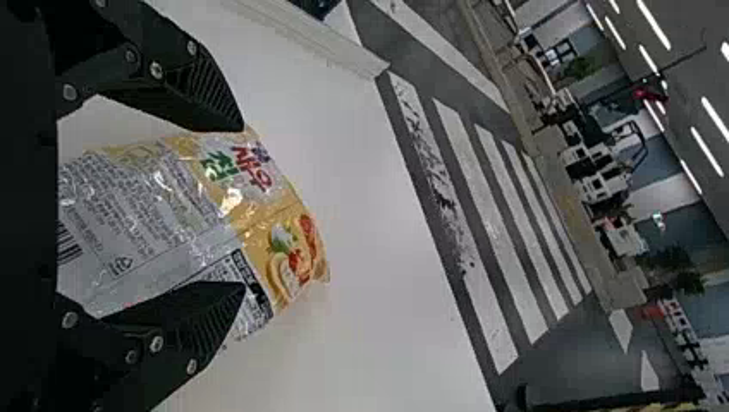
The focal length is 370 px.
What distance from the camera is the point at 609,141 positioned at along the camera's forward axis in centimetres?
914.0

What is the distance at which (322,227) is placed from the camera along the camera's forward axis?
0.438 m

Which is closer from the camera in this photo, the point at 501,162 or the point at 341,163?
the point at 341,163

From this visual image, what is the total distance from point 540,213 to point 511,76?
11.244 feet

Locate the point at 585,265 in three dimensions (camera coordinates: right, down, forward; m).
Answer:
(3.340, 0.947, 5.767)

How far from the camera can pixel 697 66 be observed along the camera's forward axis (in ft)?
19.895

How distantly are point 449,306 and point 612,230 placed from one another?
877.0 centimetres

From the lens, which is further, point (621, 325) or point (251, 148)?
point (621, 325)

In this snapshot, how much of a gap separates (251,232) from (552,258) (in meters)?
4.749

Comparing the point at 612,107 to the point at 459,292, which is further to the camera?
the point at 612,107

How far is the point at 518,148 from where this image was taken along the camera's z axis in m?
5.598

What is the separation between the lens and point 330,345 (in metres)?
0.374

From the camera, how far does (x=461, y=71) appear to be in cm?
480.2

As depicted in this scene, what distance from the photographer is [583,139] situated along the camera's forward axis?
8592 millimetres

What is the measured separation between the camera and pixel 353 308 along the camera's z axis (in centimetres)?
42.2

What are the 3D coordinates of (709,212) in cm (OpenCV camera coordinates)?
(1028.8, 23.1, 1124.7)

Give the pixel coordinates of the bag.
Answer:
(162, 206)

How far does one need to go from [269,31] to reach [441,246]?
1.984m
